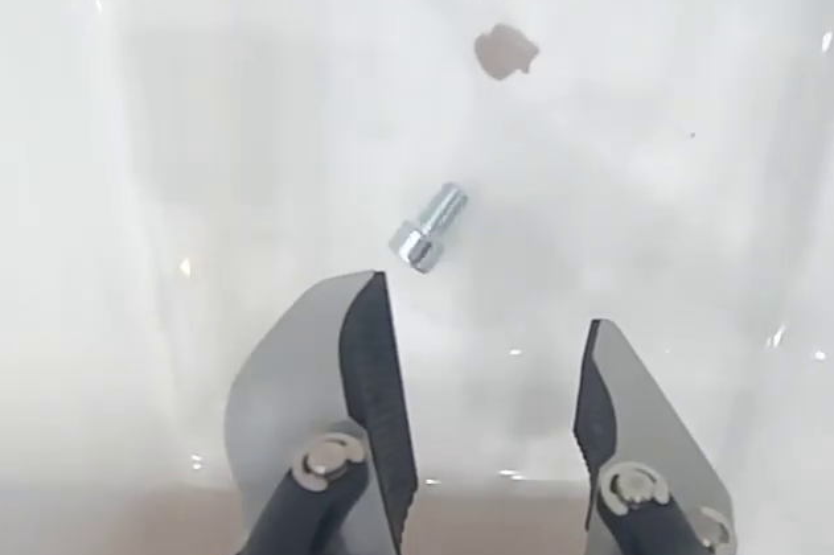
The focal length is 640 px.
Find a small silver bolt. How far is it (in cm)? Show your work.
Position in the image: (427, 229)
Edge pixels: (405, 262), (462, 188)
Size in the image = sqrt((462 - 405)^2 + (262 - 188)^2) = 93 px
Real size: about 2.4 cm
Depth = focal length * real size / size in the image = 640 * 2.4 / 93 = 16.5 cm
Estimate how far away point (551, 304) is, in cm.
17.2
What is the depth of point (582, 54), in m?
0.14
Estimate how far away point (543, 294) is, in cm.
17.1
